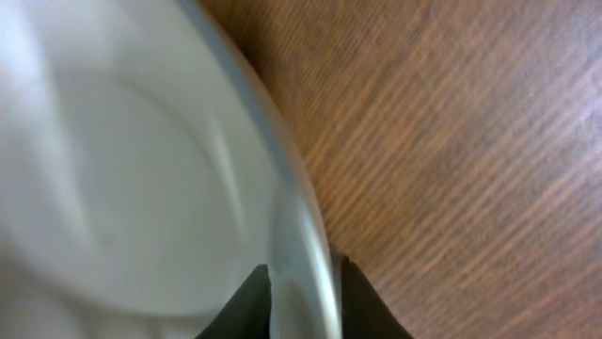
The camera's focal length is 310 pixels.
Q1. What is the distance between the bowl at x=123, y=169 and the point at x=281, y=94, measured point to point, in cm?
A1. 6.3

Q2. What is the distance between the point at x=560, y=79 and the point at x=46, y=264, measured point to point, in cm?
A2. 19.5

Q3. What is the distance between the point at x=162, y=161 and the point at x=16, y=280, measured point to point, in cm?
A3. 11.1

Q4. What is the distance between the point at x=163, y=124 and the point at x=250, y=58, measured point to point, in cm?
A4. 3.5

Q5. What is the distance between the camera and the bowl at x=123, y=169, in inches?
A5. 4.2

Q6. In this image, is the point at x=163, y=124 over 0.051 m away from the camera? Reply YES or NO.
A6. YES.

